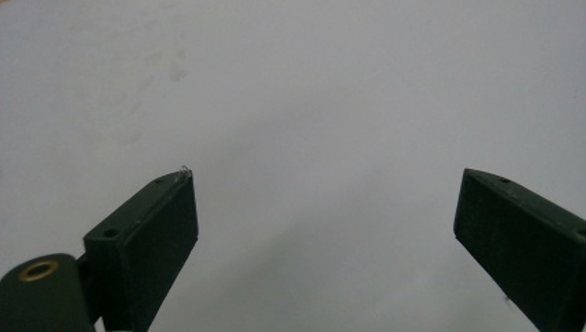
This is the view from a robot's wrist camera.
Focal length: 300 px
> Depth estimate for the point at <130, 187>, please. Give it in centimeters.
16.2 cm
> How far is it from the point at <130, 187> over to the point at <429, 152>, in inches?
6.4 in
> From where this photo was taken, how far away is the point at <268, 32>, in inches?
8.9 in
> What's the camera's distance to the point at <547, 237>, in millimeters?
65 mm
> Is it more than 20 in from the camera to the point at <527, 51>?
No
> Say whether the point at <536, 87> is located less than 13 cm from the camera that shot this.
No
